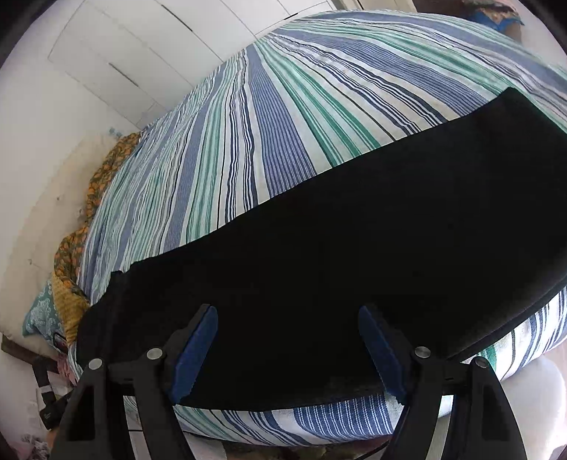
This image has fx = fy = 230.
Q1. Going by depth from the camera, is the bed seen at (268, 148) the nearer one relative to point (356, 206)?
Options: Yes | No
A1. No

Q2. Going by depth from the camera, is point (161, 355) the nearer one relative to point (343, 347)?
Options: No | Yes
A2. Yes

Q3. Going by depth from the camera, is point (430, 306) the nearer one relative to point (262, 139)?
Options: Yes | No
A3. Yes

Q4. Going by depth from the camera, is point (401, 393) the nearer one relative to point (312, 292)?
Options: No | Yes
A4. Yes

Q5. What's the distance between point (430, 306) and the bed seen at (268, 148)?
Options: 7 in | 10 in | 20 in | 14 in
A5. 10 in

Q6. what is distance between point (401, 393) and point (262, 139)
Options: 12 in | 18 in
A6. 12 in

